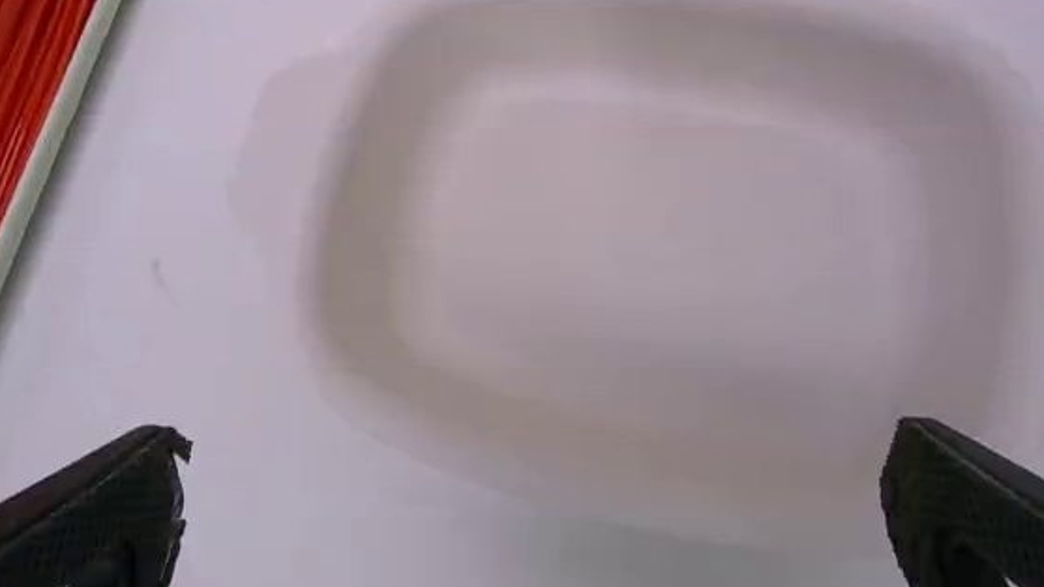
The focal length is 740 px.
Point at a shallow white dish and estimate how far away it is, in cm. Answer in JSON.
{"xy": [656, 239], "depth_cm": 22.8}
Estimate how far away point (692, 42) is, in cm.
22.8
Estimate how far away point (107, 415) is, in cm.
24.1
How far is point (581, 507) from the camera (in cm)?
21.0
